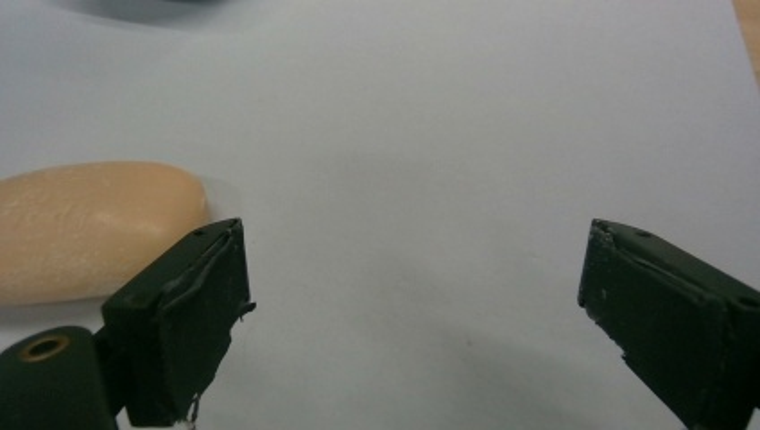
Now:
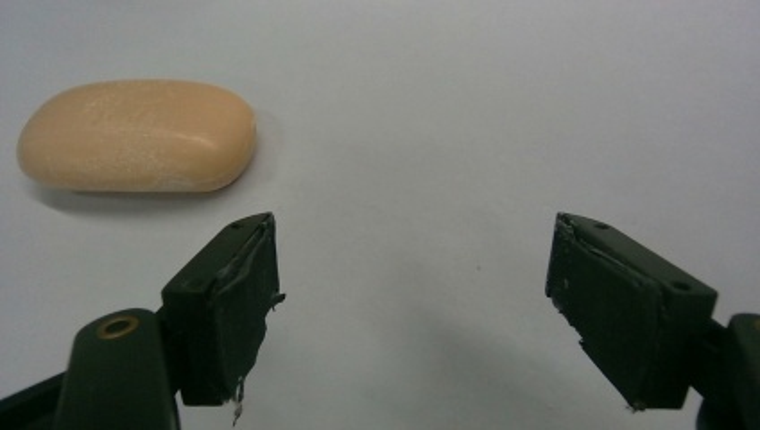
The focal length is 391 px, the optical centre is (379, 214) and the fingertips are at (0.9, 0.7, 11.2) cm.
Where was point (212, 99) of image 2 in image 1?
[153, 180]
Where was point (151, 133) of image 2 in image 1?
[83, 232]
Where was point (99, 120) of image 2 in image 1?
[21, 223]
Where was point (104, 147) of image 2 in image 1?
[28, 256]
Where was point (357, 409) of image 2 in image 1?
out of view
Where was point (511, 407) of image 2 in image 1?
out of view
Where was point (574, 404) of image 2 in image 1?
out of view
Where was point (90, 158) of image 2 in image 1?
[11, 271]
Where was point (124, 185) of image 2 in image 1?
[55, 295]
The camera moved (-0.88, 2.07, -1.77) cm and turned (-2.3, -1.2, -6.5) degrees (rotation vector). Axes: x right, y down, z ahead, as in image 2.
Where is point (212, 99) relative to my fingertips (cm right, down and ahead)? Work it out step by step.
Match in image 1: (153, 180)
Lens distortion: small
With the camera's turn undone = (153, 180) rotated by (2.3, 1.2, 6.5) degrees = (169, 140)
Disparity in x = 169 - 212 = -43 px
Pixels from centre = 169 - 379 = -210 px
Depth = (focal length * move right - pixels from centre * move ahead) / disparity = (391 * (-0.88) - (-210) * (-1.77)) / (-43) = (-344.08 - 371.7) / (-43) = -715.78 / (-43) = 16.6 cm
Right of the camera = (x - centre x) * depth / focal length = (212 - 379) * 16.6 / 391 = -7.1 cm
Down from the camera = (y - centre y) * depth / focal length = (99 - 214) * 16.6 / 391 = -4.9 cm
From the fingertips = (right, down, depth) - fingertips = (-7.1, -4.9, 16.6) - (0.9, 0.7, 11.2) = (-8.0, -5.6, 5.4) cm
Would closing now pinch that exact spot? no
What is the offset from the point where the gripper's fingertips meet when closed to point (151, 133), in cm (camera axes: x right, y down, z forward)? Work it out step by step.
Match in image 1: (83, 232)
Lens distortion: small
With the camera's turn undone = (83, 232) rotated by (2.3, 1.2, 6.5) degrees = (96, 184)
Disparity in x = 96 - 151 = -55 px
Pixels from centre = 96 - 379 = -283 px
Depth = (focal length * move right - pixels from centre * move ahead) / disparity = (391 * (-0.88) - (-283) * (-1.77)) / (-55) = (-344.08 - 500.91) / (-55) = -844.99 / (-55) = 15.4 cm
Right of the camera = (x - centre x) * depth / focal length = (151 - 379) * 15.4 / 391 = -9.0 cm
Down from the camera = (y - centre y) * depth / focal length = (133 - 214) * 15.4 / 391 = -3.2 cm
From the fingertips = (right, down, depth) - fingertips = (-9.0, -3.2, 15.4) - (0.9, 0.7, 11.2) = (-9.9, -3.9, 4.2) cm
Would closing now pinch that exact spot? no
